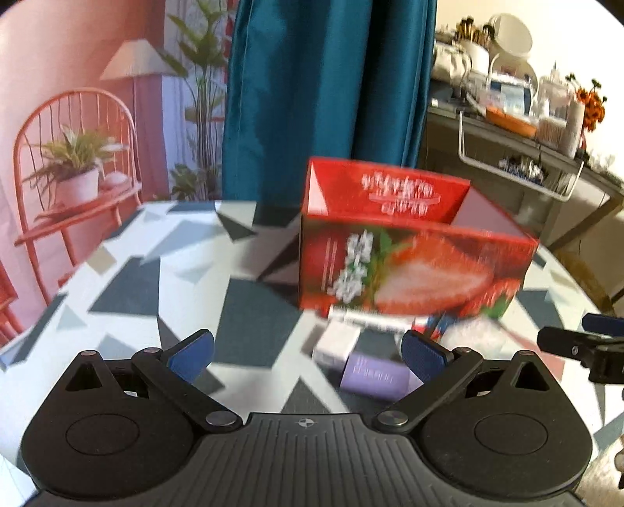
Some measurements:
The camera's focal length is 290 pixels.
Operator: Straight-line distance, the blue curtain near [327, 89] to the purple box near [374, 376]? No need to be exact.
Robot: Around 46 cm.
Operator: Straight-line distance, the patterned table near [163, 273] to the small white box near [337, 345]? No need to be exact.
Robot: Around 27 cm.
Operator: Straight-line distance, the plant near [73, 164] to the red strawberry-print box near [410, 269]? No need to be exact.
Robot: Around 86 cm.
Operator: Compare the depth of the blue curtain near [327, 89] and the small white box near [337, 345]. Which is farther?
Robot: The blue curtain is the more distant one.
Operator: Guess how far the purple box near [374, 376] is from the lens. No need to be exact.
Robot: Approximately 25 cm.
